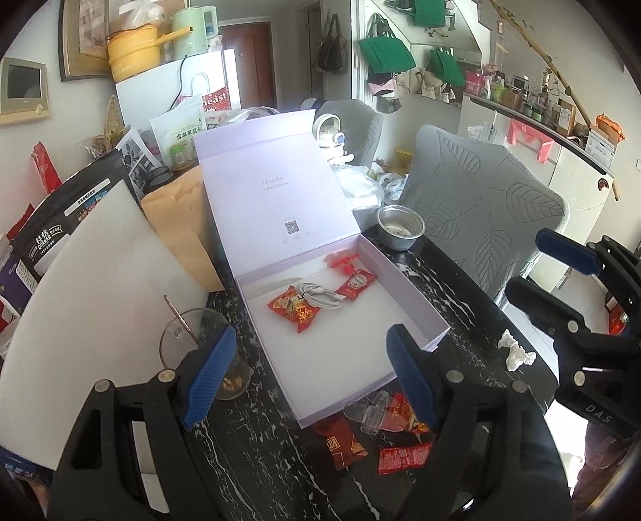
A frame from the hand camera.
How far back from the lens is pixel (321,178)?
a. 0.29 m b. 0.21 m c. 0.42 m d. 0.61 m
c.
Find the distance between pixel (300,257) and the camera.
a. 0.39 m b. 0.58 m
a.
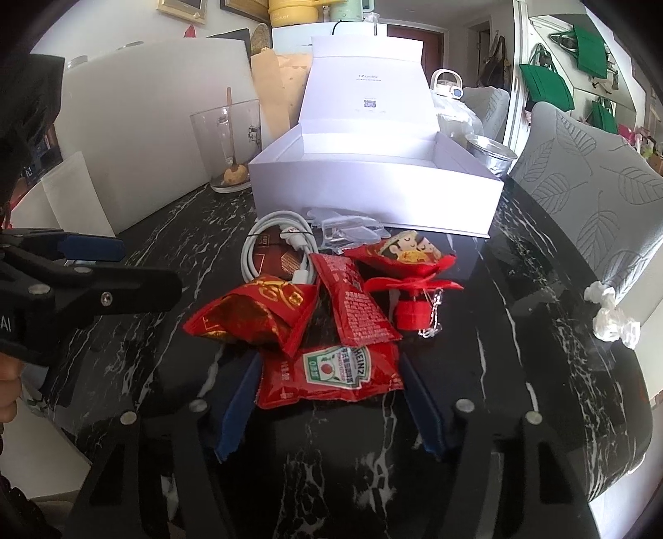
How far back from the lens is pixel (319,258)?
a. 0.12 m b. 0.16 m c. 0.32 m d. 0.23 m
b.
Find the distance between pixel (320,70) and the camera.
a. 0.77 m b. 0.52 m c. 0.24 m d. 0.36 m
d.
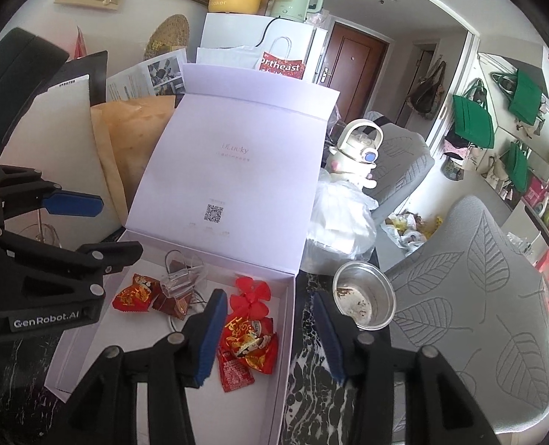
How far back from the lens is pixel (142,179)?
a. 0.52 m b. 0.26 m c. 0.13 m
b.
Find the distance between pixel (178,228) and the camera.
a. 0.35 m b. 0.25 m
b.
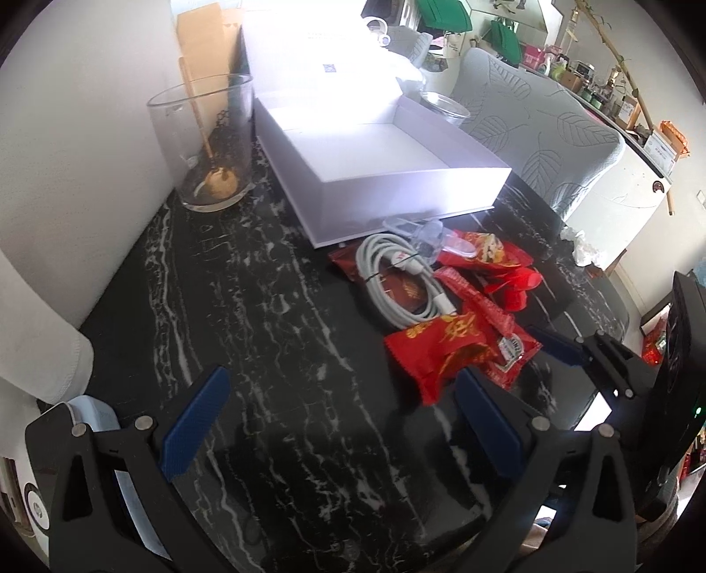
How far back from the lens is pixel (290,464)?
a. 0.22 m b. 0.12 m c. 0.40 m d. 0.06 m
b.
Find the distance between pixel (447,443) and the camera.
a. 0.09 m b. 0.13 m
b.
